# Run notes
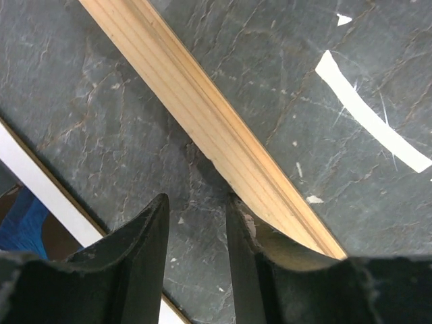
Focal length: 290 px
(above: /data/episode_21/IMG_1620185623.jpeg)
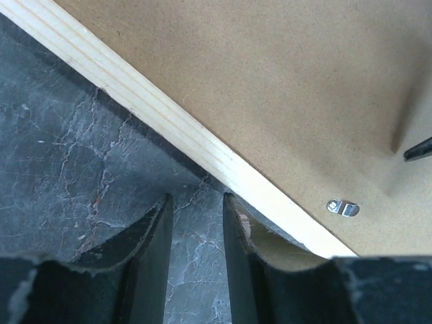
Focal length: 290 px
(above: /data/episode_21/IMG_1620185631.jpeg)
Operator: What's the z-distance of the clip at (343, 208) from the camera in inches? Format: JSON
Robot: {"result_in": 6.9}
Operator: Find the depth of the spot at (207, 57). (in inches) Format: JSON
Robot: {"result_in": 5.0}
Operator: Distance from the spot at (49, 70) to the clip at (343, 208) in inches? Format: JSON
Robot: {"result_in": 6.6}
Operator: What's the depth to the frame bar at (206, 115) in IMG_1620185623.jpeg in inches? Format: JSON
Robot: {"result_in": 5.1}
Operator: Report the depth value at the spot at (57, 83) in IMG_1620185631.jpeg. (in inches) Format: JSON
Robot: {"result_in": 4.8}
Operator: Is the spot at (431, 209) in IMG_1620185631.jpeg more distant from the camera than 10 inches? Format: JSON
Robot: {"result": false}
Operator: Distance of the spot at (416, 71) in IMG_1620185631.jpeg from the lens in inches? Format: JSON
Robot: {"result_in": 6.4}
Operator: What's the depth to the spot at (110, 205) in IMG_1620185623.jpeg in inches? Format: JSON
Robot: {"result_in": 6.4}
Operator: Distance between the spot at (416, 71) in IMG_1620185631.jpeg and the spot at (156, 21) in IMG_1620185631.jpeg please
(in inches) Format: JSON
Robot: {"result_in": 5.5}
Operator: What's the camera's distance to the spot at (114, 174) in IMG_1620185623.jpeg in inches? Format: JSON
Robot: {"result_in": 6.2}
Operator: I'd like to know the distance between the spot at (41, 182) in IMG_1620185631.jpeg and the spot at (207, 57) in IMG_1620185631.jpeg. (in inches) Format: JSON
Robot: {"result_in": 3.7}
